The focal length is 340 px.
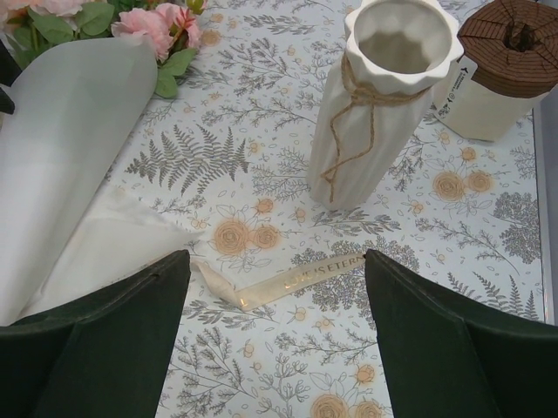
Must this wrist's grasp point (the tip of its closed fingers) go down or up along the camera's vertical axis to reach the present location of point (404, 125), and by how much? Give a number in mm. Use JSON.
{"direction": "up", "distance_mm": 82}

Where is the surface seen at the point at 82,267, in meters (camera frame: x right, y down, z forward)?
(-0.232, 0.065, 0.400)

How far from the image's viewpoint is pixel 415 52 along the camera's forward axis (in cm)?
23.5

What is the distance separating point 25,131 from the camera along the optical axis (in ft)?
1.21

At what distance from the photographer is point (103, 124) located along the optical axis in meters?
0.40

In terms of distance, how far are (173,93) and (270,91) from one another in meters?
0.13

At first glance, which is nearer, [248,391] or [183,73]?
[248,391]

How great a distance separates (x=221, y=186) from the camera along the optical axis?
43.1 cm

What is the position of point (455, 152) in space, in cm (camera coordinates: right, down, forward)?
(23.1, -7.9, 44.6)

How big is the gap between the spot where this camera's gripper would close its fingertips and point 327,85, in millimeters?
164

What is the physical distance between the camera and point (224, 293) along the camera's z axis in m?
0.39

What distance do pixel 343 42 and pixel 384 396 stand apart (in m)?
0.47

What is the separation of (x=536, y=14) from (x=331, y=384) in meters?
0.45

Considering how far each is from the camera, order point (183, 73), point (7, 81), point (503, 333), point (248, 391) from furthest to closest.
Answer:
point (183, 73) → point (7, 81) → point (248, 391) → point (503, 333)

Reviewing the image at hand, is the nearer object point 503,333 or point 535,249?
point 503,333

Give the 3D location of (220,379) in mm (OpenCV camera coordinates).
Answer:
(-64, 179, 367)

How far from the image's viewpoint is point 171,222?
41.7 cm

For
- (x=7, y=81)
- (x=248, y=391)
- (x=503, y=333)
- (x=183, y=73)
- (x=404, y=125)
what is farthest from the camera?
(x=183, y=73)

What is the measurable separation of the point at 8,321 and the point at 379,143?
15.86 inches

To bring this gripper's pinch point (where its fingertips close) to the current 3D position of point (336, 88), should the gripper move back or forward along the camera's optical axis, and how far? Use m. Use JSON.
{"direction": "forward", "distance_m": 0.092}

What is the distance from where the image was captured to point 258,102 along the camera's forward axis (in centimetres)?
46.6

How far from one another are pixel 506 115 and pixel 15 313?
58.6 cm

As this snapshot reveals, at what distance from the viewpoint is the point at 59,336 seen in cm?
6.2

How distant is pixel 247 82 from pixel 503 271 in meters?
0.41

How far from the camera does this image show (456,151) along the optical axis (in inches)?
17.54

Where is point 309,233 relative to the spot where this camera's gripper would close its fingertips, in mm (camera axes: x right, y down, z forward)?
(37, 6, 264)

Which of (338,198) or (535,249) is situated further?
(535,249)
